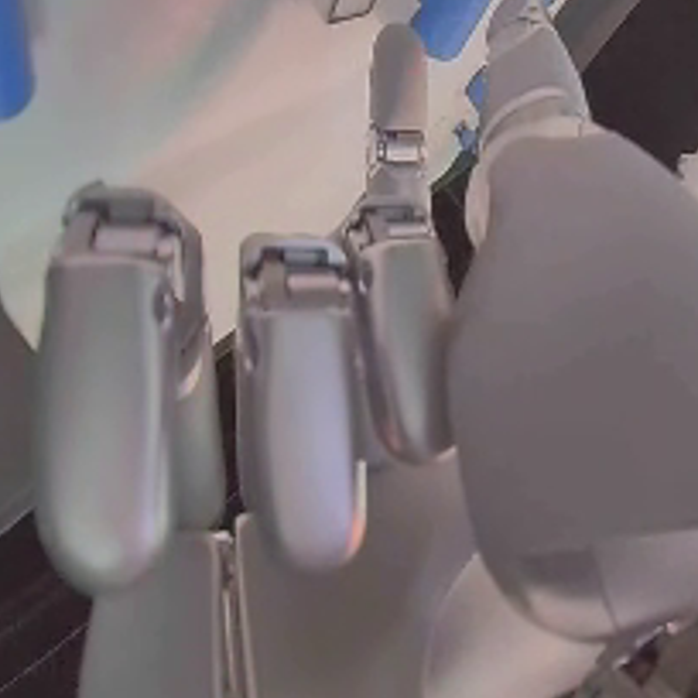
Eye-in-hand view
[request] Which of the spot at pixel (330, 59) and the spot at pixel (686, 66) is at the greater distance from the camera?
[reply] The spot at pixel (686, 66).
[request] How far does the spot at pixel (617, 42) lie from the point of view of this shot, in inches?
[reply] 20.6 in.
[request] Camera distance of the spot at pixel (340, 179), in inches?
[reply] 11.0 in.
